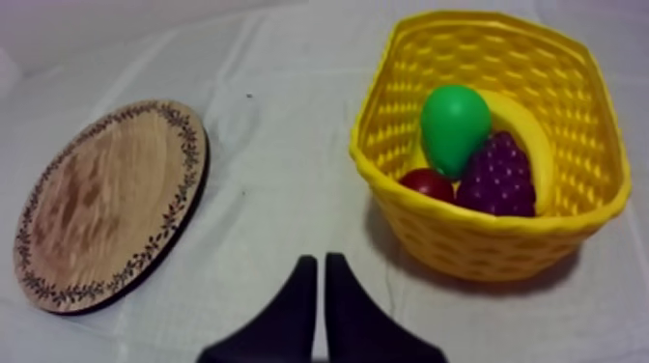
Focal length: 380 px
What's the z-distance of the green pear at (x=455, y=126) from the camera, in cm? approximately 29.8cm
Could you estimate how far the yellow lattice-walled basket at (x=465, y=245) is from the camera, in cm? approximately 20.9cm
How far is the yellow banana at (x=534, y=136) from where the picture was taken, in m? approximately 0.298m
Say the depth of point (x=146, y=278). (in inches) approximately 11.9in
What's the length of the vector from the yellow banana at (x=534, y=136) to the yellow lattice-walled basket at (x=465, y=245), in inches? approximately 6.1in
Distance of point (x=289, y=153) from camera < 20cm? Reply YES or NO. NO
